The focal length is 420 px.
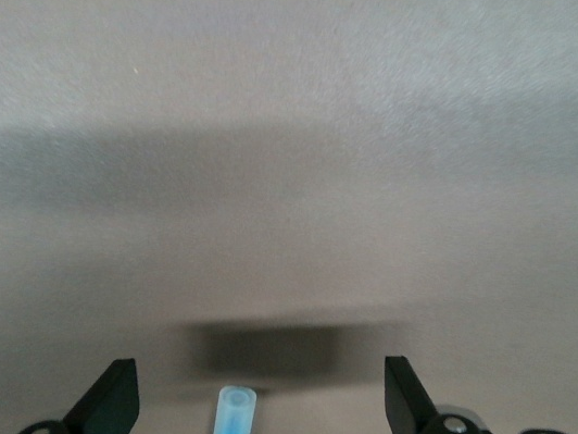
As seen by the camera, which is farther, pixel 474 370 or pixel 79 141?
pixel 474 370

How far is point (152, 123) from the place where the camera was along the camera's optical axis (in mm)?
154

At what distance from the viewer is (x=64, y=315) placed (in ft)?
0.55

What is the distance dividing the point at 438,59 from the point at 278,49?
58mm

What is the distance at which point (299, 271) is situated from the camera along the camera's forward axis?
0.17m

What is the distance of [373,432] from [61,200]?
0.527 ft

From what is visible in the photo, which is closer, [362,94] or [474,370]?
[362,94]

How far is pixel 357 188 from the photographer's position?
0.526 ft

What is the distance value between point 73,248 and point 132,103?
6.1cm

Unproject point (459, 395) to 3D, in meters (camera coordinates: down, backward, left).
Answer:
(0.077, -0.181, -0.073)

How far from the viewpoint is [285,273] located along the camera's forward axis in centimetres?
16.7

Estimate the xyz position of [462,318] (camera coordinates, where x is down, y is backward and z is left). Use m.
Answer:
(0.042, -0.173, -0.071)

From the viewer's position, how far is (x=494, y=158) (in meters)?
0.16

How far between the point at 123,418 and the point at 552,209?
0.571 ft

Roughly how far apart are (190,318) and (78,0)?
0.12m

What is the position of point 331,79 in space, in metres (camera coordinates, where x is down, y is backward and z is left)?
(-0.050, -0.152, -0.016)

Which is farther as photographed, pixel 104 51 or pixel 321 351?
pixel 321 351

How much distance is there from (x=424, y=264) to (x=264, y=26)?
108 mm

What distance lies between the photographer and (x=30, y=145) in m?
0.15

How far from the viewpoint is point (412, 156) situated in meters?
0.16

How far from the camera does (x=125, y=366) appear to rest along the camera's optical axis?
0.466 ft
